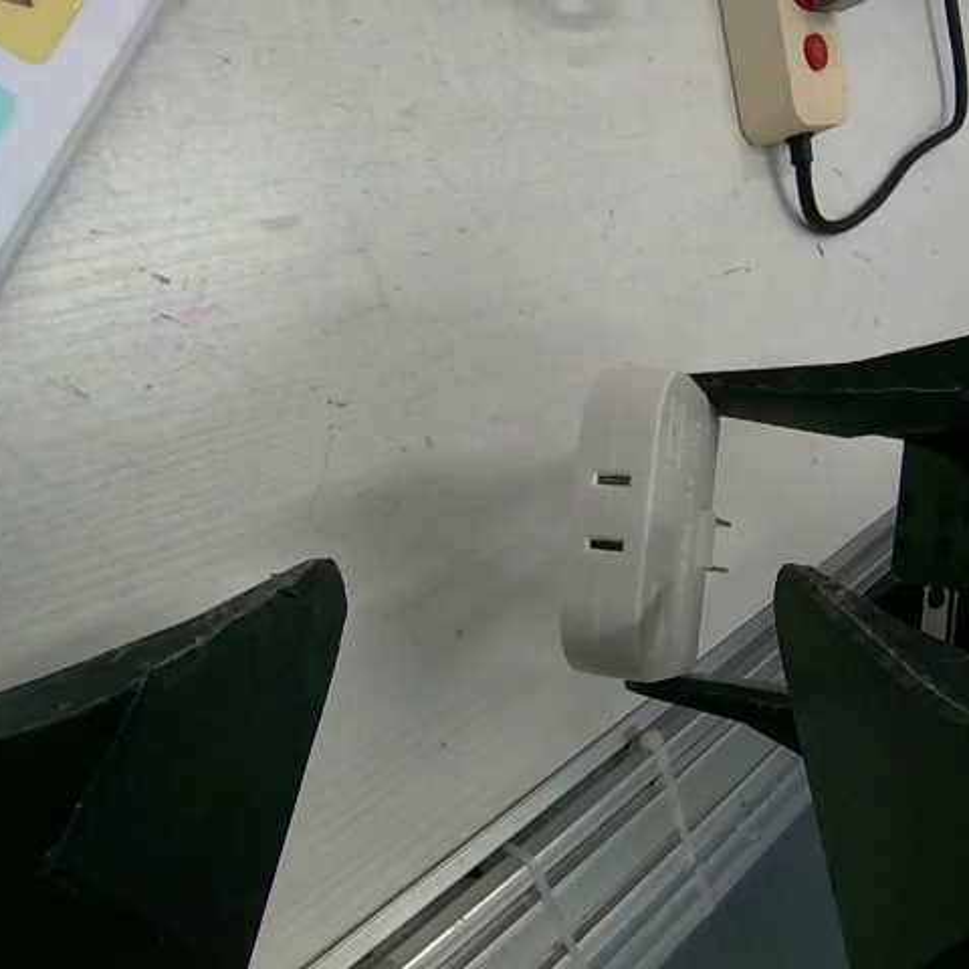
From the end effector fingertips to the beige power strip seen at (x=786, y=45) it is 29.1 cm.
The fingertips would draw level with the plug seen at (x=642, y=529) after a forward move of 1.0 cm.
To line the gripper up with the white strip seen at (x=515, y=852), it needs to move 2.0 cm to the left.
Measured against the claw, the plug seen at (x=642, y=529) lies right.
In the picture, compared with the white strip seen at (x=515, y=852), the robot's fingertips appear higher.
